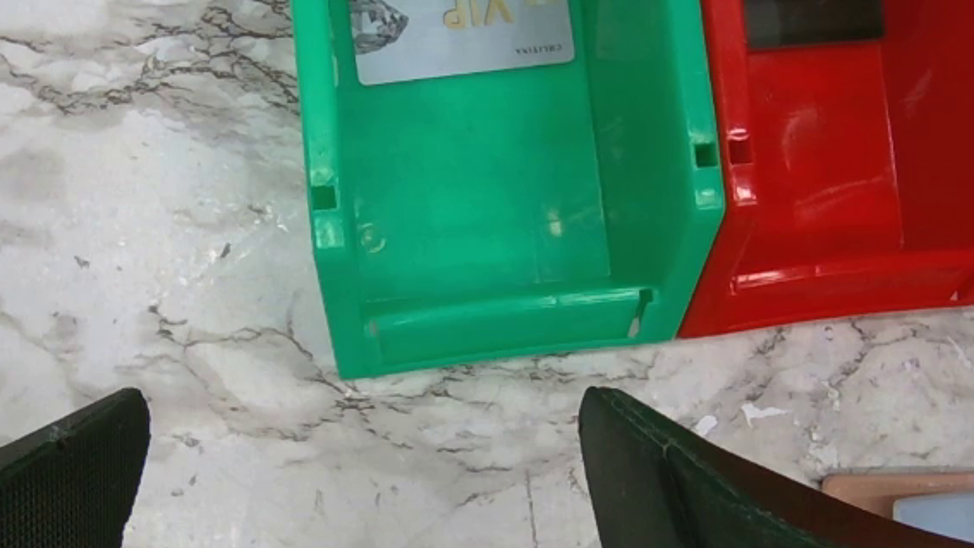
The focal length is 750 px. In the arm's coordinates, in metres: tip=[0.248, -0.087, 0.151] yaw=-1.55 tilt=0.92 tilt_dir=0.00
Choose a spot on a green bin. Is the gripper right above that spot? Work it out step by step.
Green bin: pixel (512, 129)
Going straight down, the gripper lands at: (366, 378)
Offset right in the picture ≈ 0.058 m
Offset up in the picture ≈ 0.096 m
Picture right, in the arm's axes = (cos(yaw), sin(yaw)) = (cos(-1.55), sin(-1.55)) = (0.021, -1.000)
Picture up, in the arm's axes = (-sin(yaw), cos(yaw)) = (1.000, 0.021)
Move = offset right · picture right + offset up · picture up = 0.058 · (0.021, -1.000) + 0.096 · (1.000, 0.021) = (0.097, -0.056) m
New position = tip + move = (0.248, -0.087) + (0.097, -0.056) = (0.345, -0.143) m
Distance to move = √(0.097² + (-0.056)²) = 0.112 m
Lined up (within 0.02 m)? 0.112 ≥ 0.02, so no
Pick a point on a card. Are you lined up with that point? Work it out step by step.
Card: pixel (456, 0)
Going straight down, the gripper lands at: (366, 378)
Offset right in the picture ≈ 0.035 m
Offset up in the picture ≈ 0.146 m
Picture right, in the arm's axes = (cos(yaw), sin(yaw)) = (cos(-1.55), sin(-1.55)) = (0.021, -1.000)
Picture up, in the arm's axes = (-sin(yaw), cos(yaw)) = (1.000, 0.021)
Move = offset right · picture right + offset up · picture up = 0.035 · (0.021, -1.000) + 0.146 · (1.000, 0.021) = (0.147, -0.032) m
New position = tip + move = (0.248, -0.087) + (0.147, -0.032) = (0.395, -0.119) m
Distance to move = √(0.147² + (-0.032)²) = 0.150 m
Lined up (within 0.02 m)? 0.150 ≥ 0.02, so no
